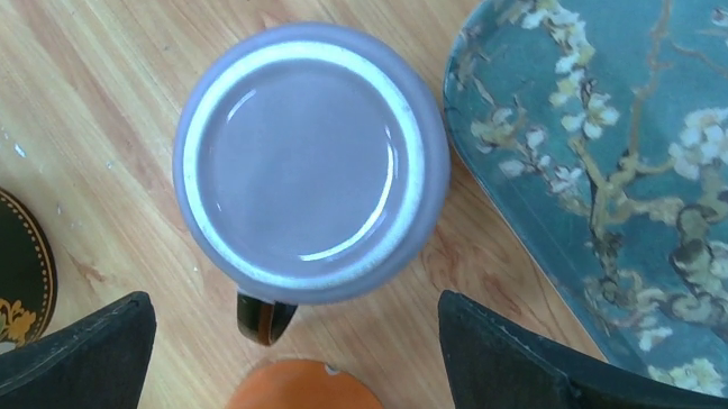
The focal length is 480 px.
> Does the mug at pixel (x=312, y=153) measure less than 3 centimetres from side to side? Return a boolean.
False
